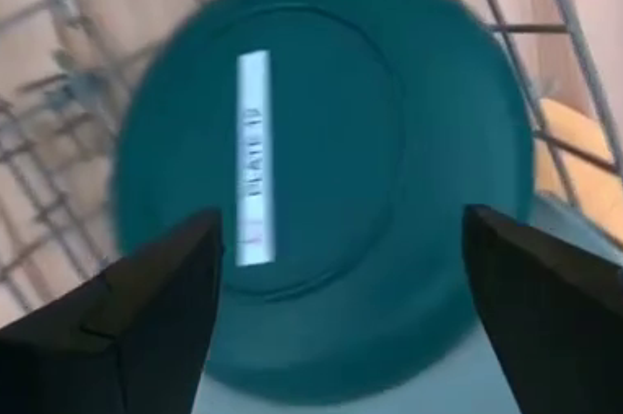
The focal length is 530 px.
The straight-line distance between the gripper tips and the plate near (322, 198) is 8.3 centimeters.
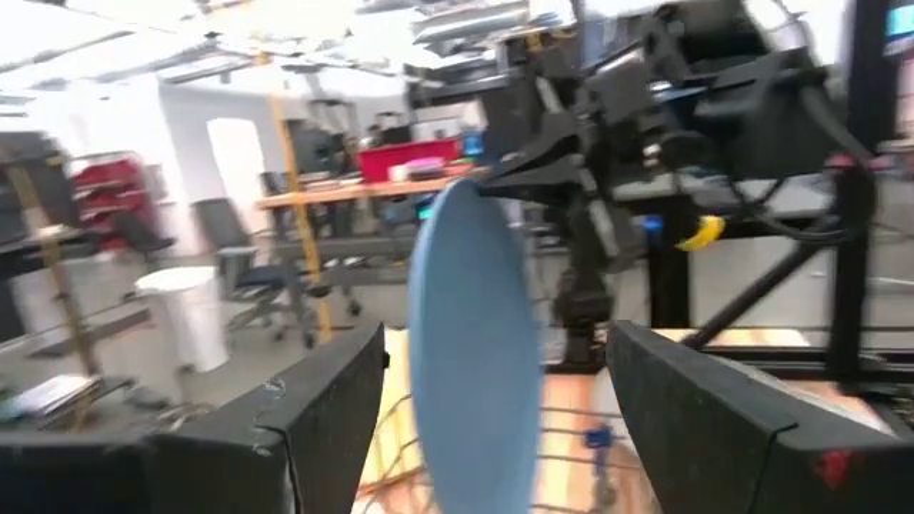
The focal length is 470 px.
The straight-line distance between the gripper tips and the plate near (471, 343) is 19.7 centimeters.
